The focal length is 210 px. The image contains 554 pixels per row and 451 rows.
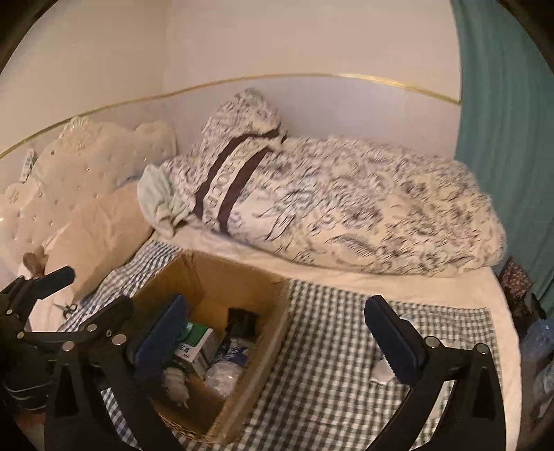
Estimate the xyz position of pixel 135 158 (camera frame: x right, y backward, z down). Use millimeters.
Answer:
(-976, -1179, -517)

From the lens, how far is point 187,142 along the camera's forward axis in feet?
4.858

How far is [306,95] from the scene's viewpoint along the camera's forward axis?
1004 mm

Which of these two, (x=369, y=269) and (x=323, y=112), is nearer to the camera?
(x=369, y=269)

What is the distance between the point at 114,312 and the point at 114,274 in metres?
0.543

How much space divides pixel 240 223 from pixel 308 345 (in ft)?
1.125

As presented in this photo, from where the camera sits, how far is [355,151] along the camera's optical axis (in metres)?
0.661

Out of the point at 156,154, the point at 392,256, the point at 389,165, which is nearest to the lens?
the point at 392,256

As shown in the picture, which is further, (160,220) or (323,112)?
(323,112)

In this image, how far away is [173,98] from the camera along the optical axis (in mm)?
1303

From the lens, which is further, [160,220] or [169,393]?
[160,220]

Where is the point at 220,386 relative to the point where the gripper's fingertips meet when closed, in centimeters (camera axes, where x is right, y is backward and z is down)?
(-8.3, -11.5, 18.5)

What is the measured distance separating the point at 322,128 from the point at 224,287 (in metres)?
1.023

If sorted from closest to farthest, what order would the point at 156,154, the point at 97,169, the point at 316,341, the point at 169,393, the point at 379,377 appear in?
the point at 169,393
the point at 379,377
the point at 316,341
the point at 97,169
the point at 156,154

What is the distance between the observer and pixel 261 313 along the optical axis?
1.345 feet

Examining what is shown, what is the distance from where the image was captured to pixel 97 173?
935mm

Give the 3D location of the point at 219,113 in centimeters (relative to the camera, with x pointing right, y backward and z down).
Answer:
(-24.8, -80.0, -51.9)

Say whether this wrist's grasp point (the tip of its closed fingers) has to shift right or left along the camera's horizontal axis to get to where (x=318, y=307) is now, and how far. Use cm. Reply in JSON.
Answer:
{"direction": "right", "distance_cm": 9.3}

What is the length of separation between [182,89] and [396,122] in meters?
1.489

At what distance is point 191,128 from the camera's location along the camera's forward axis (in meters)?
1.396

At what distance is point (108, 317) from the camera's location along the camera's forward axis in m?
0.097

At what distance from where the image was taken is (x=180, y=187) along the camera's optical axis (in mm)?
625

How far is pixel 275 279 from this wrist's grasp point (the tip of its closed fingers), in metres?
0.213

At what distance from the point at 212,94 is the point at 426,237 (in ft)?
4.797

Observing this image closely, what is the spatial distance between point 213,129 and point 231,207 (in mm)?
432

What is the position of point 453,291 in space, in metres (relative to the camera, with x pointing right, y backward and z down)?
(0.497, -0.432, 0.163)

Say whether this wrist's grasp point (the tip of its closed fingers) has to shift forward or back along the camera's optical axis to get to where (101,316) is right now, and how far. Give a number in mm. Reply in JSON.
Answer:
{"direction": "back", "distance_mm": 37}
